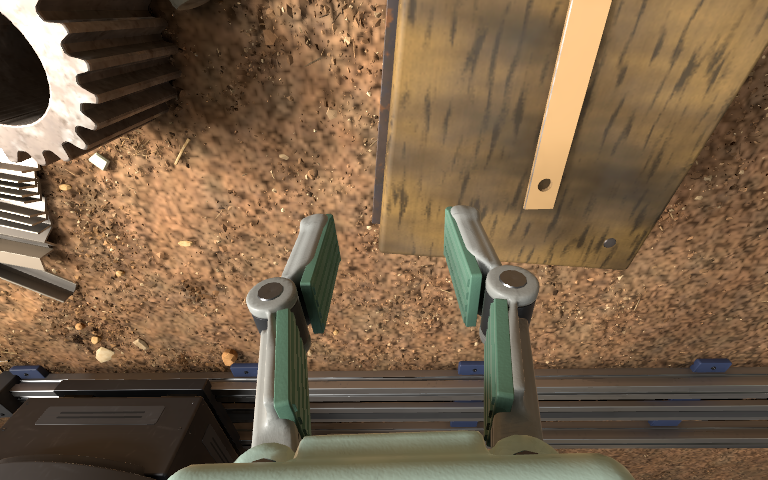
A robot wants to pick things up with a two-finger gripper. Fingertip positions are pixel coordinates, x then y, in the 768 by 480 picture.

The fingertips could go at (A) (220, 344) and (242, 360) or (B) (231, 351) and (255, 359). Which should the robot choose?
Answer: A

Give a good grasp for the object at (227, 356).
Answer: [[219, 349], [243, 356]]

